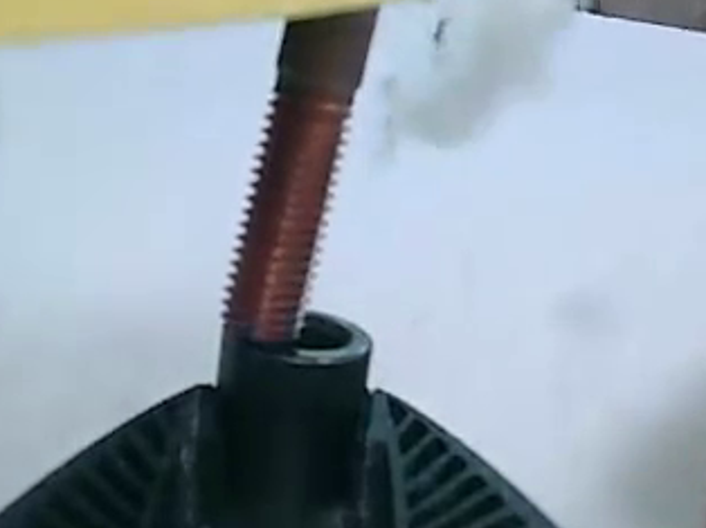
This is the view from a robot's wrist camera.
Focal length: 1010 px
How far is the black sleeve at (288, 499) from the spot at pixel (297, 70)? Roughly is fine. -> I get 5 cm.
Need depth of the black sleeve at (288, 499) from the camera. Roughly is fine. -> Roughly 12 cm from the viewpoint.
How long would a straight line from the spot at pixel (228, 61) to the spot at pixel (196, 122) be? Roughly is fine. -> Somewhere around 7 cm.
